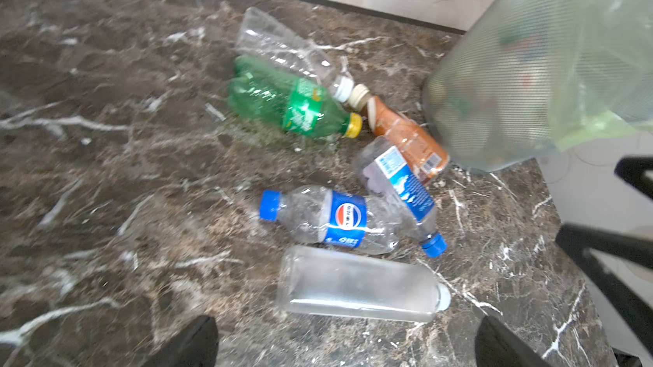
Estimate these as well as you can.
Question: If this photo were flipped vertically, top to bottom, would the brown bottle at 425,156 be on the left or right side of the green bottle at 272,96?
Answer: right

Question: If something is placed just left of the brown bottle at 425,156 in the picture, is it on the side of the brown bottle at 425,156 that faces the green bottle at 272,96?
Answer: yes

